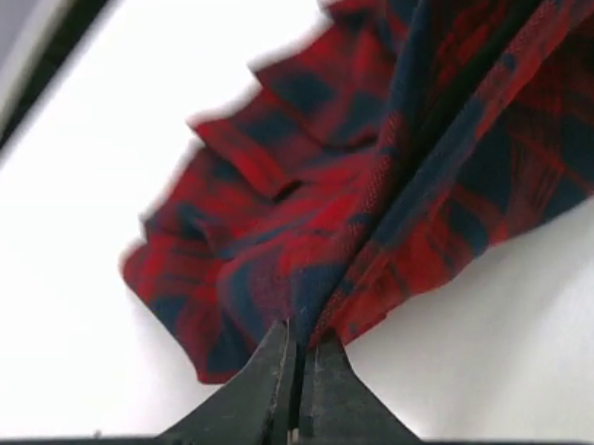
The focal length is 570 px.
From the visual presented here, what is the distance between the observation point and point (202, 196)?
456mm

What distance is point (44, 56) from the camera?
611 millimetres

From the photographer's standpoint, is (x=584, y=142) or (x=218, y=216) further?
(x=218, y=216)

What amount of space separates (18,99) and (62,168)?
0.404 feet

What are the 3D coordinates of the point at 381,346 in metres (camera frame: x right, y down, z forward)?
(0.059, 0.086, 0.388)

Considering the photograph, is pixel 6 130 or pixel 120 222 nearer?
pixel 120 222

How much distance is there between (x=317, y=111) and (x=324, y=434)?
1.319ft

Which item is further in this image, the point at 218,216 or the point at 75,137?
the point at 75,137

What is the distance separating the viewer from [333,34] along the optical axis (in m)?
0.481

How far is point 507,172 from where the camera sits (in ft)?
1.160

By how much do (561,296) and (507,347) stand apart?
0.050 meters

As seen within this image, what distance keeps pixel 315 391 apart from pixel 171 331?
32.7 cm

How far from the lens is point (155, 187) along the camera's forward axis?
1.604 feet

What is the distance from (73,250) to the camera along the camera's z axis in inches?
19.29

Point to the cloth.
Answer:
(412, 162)

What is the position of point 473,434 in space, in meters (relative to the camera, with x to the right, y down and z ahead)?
(0.114, 0.136, 0.351)

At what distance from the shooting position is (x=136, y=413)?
16.59 inches

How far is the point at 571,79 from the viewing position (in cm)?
36.0
